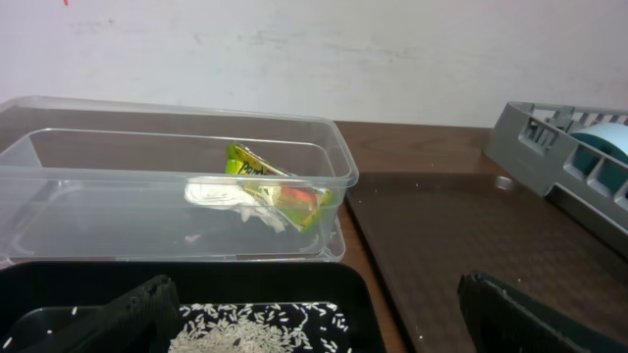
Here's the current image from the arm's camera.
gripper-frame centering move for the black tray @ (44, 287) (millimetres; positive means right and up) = [-201, -104]
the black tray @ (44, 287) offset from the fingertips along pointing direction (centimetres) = 10
